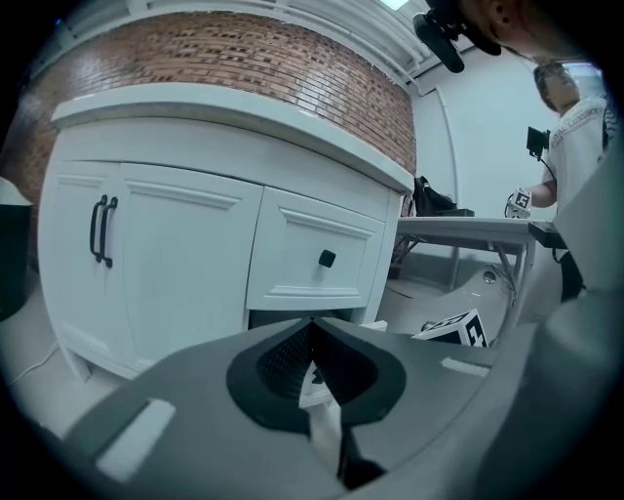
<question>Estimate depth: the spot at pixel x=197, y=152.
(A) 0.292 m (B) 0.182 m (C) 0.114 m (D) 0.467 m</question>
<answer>B</answer>
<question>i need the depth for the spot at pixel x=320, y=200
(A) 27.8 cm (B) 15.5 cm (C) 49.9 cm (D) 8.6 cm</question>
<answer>A</answer>
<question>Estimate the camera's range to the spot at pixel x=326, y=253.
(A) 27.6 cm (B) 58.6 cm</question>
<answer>A</answer>
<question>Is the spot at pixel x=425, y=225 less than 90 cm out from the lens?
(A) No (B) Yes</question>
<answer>B</answer>
